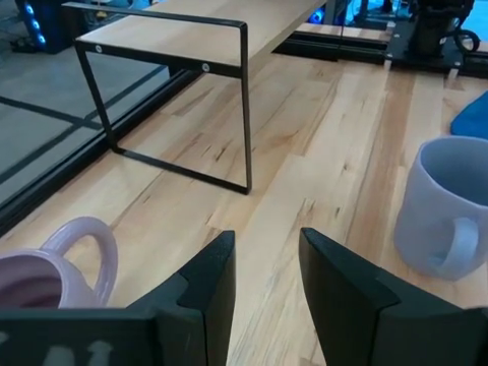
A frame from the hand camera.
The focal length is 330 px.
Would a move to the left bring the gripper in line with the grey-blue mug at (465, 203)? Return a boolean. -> False
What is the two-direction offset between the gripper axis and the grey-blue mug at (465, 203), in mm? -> Right by 145 millimetres and down by 31 millimetres
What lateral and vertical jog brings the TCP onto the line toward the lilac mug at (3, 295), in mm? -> Left by 152 millimetres and down by 76 millimetres
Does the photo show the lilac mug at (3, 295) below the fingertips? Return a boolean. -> True
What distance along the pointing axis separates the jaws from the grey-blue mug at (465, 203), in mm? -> 108 millimetres
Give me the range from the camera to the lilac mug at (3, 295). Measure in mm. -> 200 millimetres
